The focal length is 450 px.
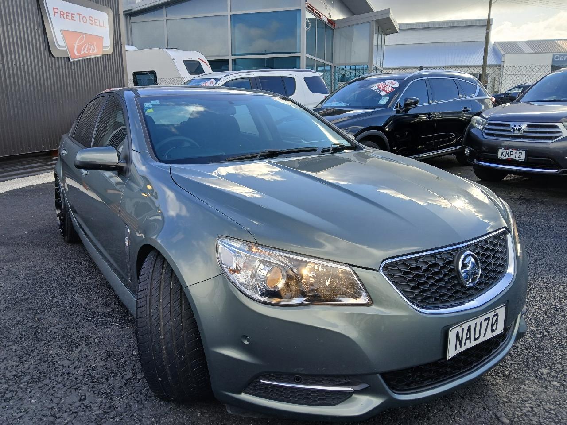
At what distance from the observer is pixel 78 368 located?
2238 mm

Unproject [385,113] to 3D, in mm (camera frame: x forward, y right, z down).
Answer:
(6285, 1406, -1370)

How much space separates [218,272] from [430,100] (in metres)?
6.16

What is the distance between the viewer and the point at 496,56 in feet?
148

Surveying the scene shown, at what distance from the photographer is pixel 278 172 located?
229cm

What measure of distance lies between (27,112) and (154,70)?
554 cm

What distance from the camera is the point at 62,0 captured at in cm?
861

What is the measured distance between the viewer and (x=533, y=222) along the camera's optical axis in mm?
4535

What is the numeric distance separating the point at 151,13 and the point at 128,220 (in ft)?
67.2

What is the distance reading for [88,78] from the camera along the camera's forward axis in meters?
9.65

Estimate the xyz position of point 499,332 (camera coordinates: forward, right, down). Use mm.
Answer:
(1798, 855, 476)

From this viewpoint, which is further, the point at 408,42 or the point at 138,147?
the point at 408,42

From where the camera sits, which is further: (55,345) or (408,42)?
(408,42)

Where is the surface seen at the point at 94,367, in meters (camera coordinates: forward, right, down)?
(2.25, -0.94, 0.77)

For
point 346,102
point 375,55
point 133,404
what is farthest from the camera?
point 375,55

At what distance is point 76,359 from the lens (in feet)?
7.61

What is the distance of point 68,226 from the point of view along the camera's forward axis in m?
3.92

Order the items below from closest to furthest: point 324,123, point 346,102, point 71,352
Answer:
1. point 71,352
2. point 324,123
3. point 346,102

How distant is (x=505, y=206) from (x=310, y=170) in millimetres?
977

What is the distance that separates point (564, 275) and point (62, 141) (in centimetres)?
441

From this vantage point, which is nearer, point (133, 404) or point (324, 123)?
point (133, 404)

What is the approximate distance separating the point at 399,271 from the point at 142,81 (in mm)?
13665

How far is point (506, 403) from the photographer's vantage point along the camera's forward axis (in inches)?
76.3
